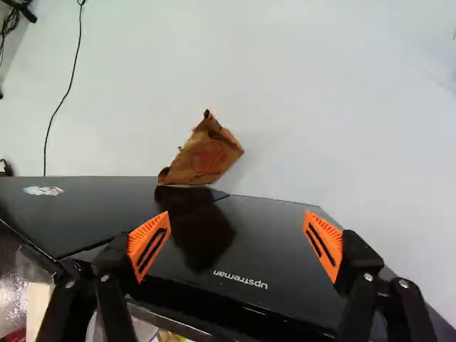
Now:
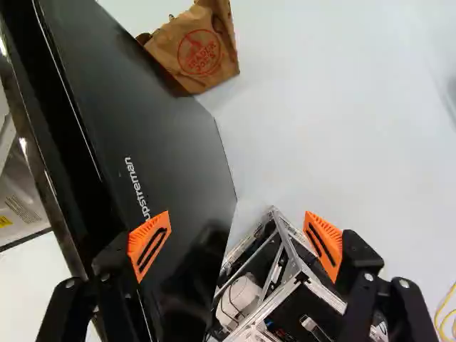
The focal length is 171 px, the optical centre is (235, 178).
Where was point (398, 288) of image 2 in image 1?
on the gripper
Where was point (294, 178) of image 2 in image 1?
hidden
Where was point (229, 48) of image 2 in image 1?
[229, 143]
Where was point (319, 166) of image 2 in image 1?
[352, 210]
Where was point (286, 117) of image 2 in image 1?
[298, 174]
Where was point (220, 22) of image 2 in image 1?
[215, 134]
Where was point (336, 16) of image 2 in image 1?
[311, 76]
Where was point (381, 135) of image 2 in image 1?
[408, 160]
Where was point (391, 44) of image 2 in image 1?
[376, 75]
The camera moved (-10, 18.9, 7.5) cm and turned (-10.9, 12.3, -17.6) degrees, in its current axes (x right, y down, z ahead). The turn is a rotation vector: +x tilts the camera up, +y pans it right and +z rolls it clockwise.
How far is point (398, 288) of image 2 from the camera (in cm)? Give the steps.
In image 1: it moves with the camera, so can't triangulate
Estimated depth: about 9.7 cm
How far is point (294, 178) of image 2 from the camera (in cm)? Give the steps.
In image 1: hidden, so can't triangulate
Estimated depth: about 89.5 cm
